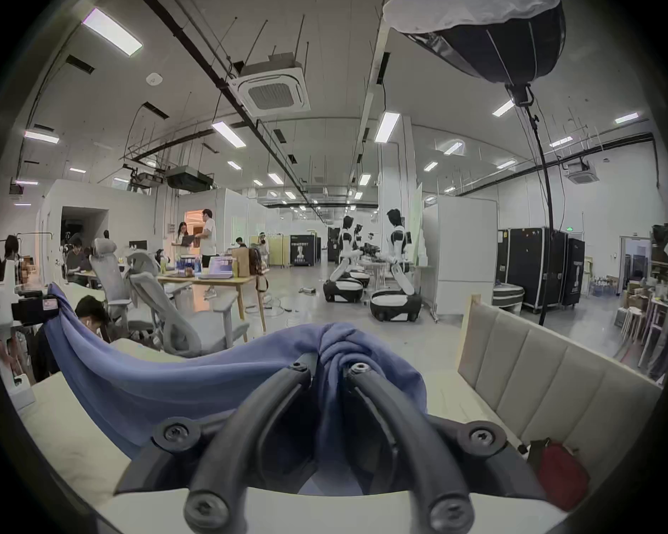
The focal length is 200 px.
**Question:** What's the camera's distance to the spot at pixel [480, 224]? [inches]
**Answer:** 93.9 in

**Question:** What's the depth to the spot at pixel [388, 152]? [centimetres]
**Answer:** 523.2 cm

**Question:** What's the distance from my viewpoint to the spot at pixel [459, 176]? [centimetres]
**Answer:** 743.0 cm

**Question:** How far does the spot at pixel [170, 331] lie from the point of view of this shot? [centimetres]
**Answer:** 83.2 cm

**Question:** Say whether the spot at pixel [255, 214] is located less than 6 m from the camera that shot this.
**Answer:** no

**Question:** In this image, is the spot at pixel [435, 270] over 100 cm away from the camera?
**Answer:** yes

